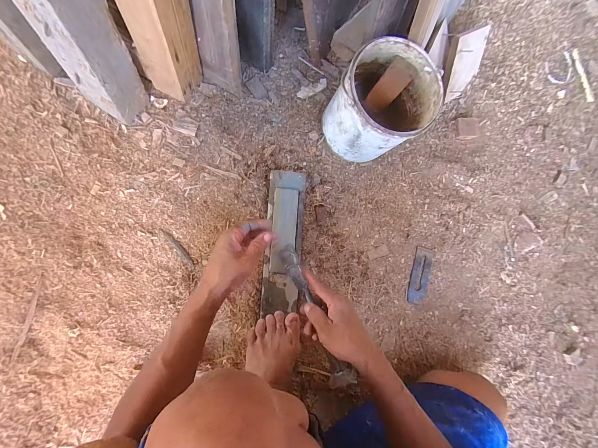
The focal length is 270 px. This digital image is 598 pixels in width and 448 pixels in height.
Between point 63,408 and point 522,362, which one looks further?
point 522,362

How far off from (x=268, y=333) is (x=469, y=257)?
0.529 metres

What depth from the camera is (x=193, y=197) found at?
1.911 feet

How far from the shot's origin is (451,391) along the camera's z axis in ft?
1.693

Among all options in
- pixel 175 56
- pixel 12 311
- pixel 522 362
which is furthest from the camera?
pixel 522 362

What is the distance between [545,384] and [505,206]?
457 millimetres

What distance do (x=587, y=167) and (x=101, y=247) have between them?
1245mm

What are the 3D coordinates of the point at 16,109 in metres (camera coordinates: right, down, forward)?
(-0.580, -0.235, 0.551)

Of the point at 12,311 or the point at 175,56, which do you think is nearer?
the point at 175,56

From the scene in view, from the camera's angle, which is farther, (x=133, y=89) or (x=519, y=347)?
(x=519, y=347)

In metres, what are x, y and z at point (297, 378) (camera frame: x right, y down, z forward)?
(-0.004, 0.343, 0.596)

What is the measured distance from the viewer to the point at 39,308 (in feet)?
1.753

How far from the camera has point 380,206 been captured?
64.2 centimetres

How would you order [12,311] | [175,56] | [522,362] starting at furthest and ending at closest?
[522,362]
[12,311]
[175,56]

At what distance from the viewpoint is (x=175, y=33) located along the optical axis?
0.450 metres

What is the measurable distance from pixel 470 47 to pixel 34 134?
947 mm

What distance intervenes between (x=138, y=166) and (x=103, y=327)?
1.118 feet

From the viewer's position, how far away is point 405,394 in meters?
0.371

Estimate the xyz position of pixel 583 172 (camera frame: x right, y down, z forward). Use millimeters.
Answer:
(785, -142, 741)

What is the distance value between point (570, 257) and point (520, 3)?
0.688 metres

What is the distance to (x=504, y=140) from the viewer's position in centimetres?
71.1

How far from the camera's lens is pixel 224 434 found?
6.93 inches

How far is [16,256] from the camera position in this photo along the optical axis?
0.537 m
